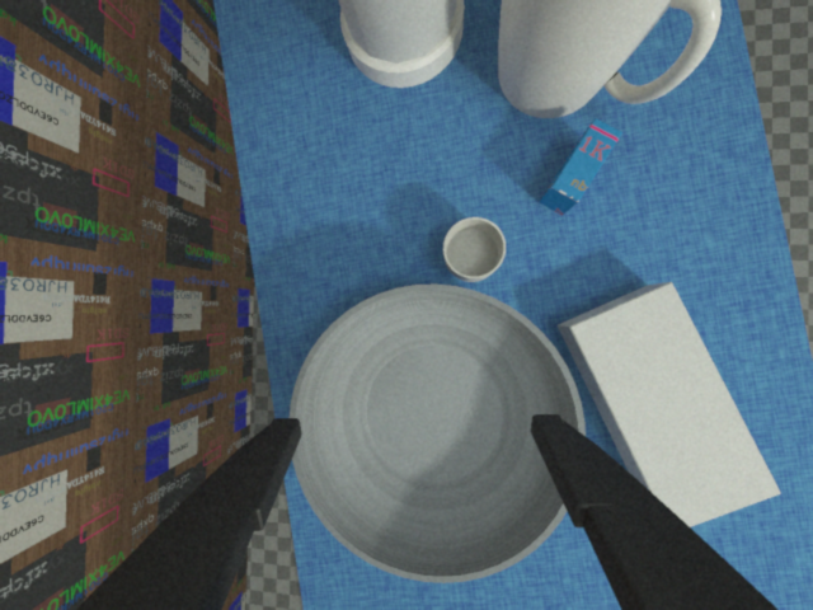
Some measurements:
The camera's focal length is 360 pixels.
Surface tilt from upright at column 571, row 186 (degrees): 90°
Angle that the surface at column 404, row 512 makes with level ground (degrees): 36°
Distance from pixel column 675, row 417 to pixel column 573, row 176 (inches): 6 inches
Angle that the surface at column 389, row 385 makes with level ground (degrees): 0°
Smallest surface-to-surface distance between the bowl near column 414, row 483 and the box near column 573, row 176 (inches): 3 inches
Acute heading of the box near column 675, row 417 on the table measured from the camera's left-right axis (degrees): 65°
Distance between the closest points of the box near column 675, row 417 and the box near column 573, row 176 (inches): 3 inches
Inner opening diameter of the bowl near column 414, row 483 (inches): 7 inches
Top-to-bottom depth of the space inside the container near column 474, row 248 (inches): 1 inch
